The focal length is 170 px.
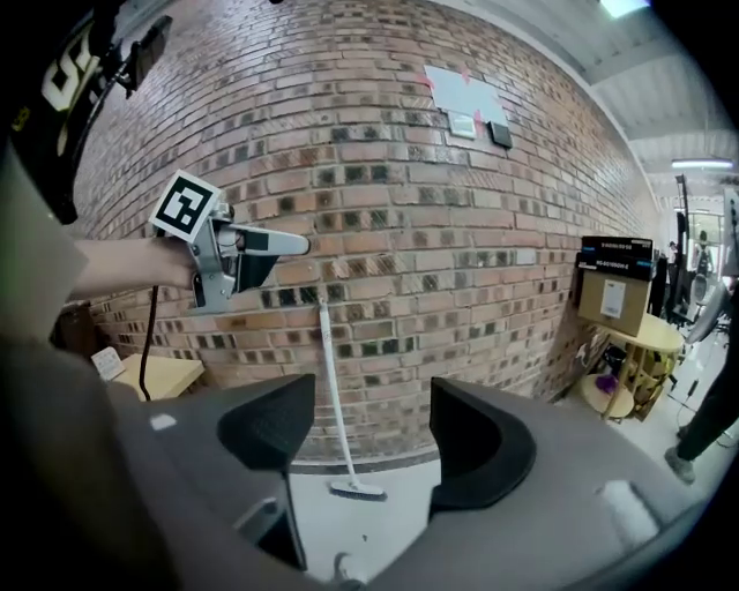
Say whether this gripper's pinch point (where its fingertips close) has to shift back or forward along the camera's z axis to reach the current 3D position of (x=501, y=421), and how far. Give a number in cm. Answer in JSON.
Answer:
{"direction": "back", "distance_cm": 6.5}

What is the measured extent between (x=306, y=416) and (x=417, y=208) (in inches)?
18.66

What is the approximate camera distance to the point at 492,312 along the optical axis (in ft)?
1.684

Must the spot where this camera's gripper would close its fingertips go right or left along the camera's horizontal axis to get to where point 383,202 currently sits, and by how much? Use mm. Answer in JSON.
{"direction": "right", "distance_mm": 39}

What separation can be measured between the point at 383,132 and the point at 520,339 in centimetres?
85.0

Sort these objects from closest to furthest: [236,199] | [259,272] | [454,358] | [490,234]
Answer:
[259,272]
[236,199]
[490,234]
[454,358]

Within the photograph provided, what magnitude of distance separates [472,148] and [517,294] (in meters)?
0.505

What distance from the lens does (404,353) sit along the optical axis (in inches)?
20.15

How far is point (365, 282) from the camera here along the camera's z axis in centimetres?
45.4

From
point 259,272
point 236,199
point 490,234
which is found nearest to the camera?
point 259,272

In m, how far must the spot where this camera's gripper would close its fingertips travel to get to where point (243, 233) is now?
0.187

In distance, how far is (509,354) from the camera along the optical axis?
0.566 metres

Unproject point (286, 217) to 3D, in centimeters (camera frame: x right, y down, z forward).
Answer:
(-21.4, -19.1, 39.7)

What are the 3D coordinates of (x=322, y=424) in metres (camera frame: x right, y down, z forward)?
(-0.183, 0.494, 0.554)

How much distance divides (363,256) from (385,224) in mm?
100

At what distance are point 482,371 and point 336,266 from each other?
0.640m

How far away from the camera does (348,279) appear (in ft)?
1.471

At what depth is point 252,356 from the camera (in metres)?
0.471

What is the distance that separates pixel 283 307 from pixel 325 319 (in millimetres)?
121

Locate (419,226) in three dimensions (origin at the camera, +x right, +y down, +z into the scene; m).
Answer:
(0.127, -0.175, 0.434)

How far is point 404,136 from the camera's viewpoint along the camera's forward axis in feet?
1.226

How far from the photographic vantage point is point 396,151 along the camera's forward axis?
1.257 ft

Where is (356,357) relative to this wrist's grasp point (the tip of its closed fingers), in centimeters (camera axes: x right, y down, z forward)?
(-3.8, 13.8, 39.4)

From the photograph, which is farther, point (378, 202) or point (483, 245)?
point (483, 245)

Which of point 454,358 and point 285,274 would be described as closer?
point 285,274

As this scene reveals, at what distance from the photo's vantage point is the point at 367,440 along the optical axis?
1.949 feet
